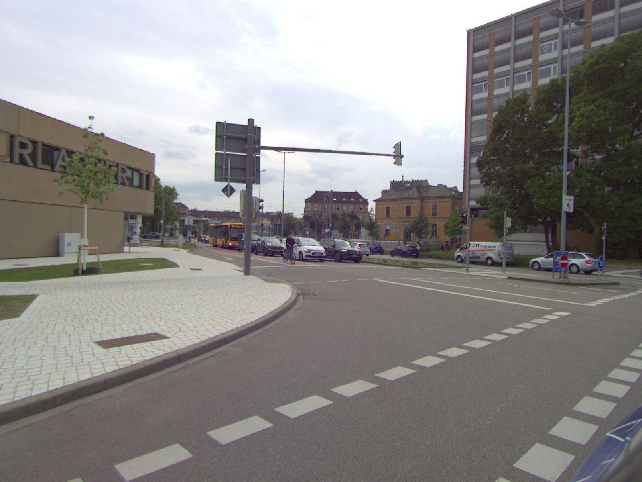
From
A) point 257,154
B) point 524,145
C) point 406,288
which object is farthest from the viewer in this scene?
point 524,145

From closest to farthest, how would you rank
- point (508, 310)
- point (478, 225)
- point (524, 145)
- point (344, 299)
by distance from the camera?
point (508, 310) < point (344, 299) < point (524, 145) < point (478, 225)

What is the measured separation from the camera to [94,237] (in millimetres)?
24682

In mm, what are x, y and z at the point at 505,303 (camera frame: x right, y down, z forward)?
(4460, 1449, 9965)

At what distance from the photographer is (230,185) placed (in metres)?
16.2

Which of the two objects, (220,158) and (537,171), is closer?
(220,158)

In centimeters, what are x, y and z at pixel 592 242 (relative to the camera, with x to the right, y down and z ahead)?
(3177, 16, 4863)

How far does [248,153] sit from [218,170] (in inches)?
56.2

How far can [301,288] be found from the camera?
39.6 feet

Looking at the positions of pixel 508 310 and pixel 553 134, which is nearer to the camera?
pixel 508 310

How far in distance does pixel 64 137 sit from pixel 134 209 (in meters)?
7.43

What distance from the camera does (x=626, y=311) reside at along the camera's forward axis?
9.35 m

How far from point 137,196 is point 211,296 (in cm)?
2262

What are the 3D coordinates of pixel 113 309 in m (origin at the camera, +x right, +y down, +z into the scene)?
(-4.16, 1.32, 7.80)

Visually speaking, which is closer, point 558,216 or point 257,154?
point 257,154

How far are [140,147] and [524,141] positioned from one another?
112 ft

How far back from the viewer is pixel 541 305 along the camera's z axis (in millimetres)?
9799

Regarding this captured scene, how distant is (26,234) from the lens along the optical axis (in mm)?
19946

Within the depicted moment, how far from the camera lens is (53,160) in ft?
74.4

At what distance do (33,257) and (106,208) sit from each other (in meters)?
6.59

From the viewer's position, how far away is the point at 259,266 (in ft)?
67.3

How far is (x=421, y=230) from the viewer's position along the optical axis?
4710 cm

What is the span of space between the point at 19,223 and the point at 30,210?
0.92 metres
